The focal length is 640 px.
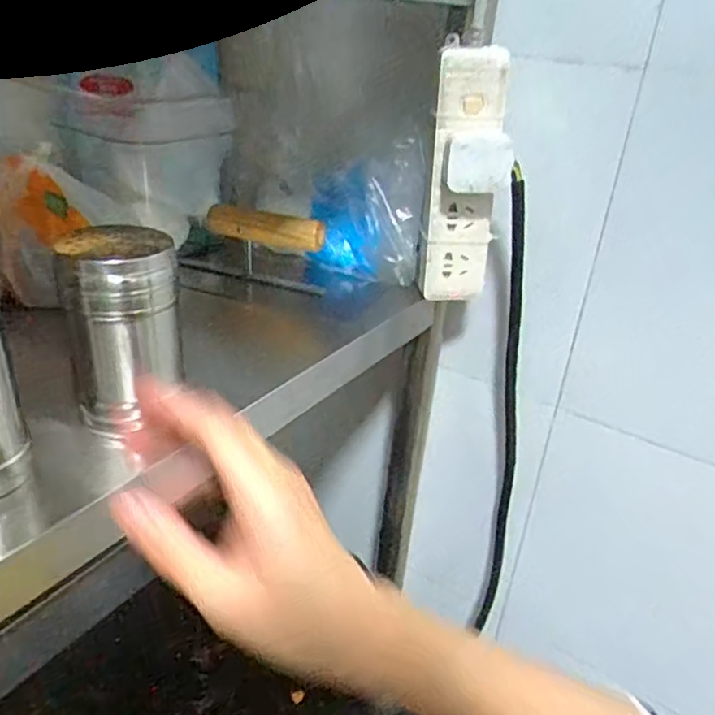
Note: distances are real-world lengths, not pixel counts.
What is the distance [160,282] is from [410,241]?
0.906 ft

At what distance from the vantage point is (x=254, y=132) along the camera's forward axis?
61.6 cm

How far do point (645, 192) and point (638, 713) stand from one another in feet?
1.122

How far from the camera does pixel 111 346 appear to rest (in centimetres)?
35.7

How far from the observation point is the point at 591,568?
0.674 meters

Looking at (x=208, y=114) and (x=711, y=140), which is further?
(x=208, y=114)

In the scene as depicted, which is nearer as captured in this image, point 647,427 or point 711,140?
point 711,140

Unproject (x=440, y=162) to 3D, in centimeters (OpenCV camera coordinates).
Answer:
(6.5, -15.2, 49.7)

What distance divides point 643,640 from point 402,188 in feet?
1.712

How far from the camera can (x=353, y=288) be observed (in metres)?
0.600

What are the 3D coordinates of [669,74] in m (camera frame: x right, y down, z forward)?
(0.216, -0.196, 0.440)

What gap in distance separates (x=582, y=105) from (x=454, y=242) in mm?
149

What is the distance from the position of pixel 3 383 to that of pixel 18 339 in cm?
20.2

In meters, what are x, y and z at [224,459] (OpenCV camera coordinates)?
(-0.053, 0.040, 0.252)

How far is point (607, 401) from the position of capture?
570 millimetres

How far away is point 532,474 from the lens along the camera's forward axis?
2.240ft

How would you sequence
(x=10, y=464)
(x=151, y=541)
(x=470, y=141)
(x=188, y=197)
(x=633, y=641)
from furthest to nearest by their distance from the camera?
(x=633, y=641), (x=188, y=197), (x=470, y=141), (x=10, y=464), (x=151, y=541)

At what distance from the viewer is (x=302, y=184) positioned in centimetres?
61.4

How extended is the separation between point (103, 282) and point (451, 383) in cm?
50.5

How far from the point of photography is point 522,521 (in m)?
0.713

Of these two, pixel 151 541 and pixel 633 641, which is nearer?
pixel 151 541

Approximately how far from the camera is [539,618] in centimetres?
73.4

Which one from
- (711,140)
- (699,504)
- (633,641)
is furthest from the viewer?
(633,641)
